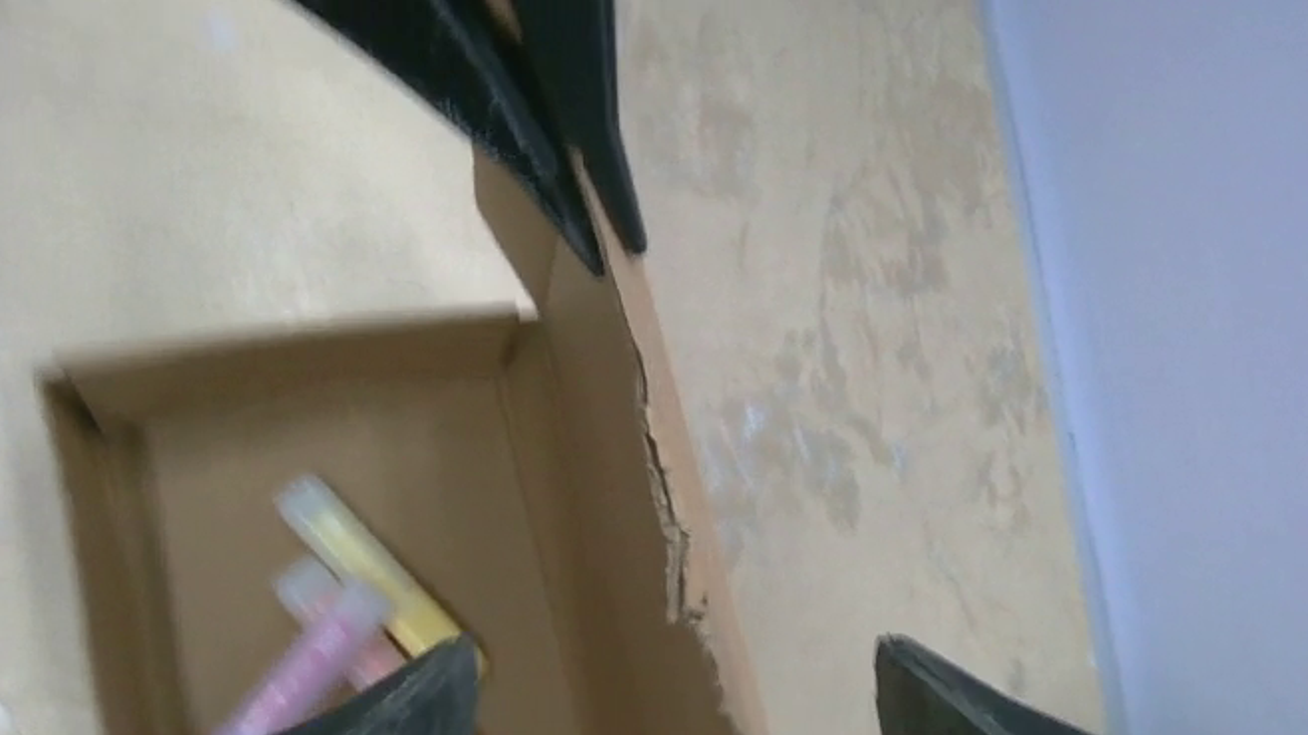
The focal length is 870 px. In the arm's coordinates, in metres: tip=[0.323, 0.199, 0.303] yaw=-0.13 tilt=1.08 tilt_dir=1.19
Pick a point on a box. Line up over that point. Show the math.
Box: at (488, 423)
Spot straight below the gripper: (428, 657)
Error right in the image ≈ 0.023 m
Error up in the image ≈ 0.117 m
Image right, in the arm's axes = (cos(yaw), sin(yaw)) = (cos(-0.13), sin(-0.13)) = (0.992, -0.130)
Image up, in the arm's axes = (-sin(yaw), cos(yaw)) = (0.130, 0.992)
Move = error right × image right + error up × image up = 0.023 × (0.992, -0.130) + 0.117 × (0.130, 0.992) = (0.038, 0.113) m
Target = tip + move = (0.323, 0.199) + (0.038, 0.113) = (0.361, 0.312) m
Length of the move = √(0.038² + 0.113²) = 0.119 m
Lined up to begin with (within 0.02 m)? 0.119 ≥ 0.02, so no
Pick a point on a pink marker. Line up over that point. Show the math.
Pink marker: at (305, 672)
Spot straight below the gripper: (428, 657)
Error right in the image ≈ -0.054 m
Error up in the image ≈ -0.007 m
Image right, in the arm's axes = (cos(yaw), sin(yaw)) = (cos(-0.13), sin(-0.13)) = (0.992, -0.130)
Image up, in the arm's axes = (-sin(yaw), cos(yaw)) = (0.130, 0.992)
Move = error right × image right + error up × image up = -0.054 × (0.992, -0.130) + (-0.007) × (0.130, 0.992) = (-0.054, 0.000) m
Target = tip + move = (0.323, 0.199) + (-0.054, 0.000) = (0.269, 0.199) m
Length of the move = √((-0.054)² + 0.000²) = 0.054 m
Lined up to begin with (within 0.02 m)? 0.054 ≥ 0.02, so no
